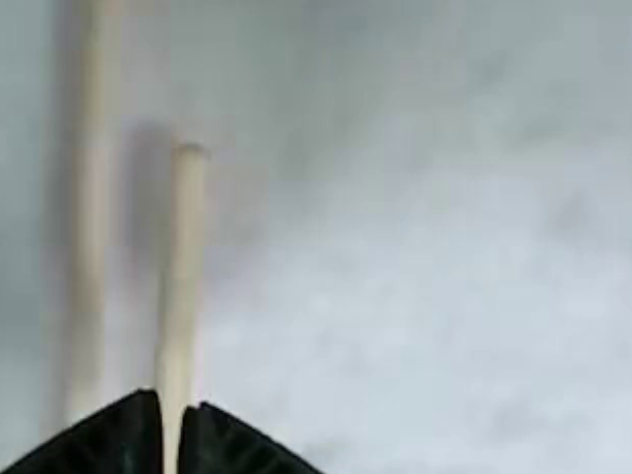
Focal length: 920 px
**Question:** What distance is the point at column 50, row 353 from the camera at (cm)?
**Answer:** 13.7

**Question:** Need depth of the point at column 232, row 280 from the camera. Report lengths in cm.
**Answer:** 13.8

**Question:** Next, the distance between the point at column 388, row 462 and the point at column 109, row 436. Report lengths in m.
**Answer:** 0.050

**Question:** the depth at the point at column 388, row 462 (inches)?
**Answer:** 5.8

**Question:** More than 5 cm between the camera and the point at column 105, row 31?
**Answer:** yes

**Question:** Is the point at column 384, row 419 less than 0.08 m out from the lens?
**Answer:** no

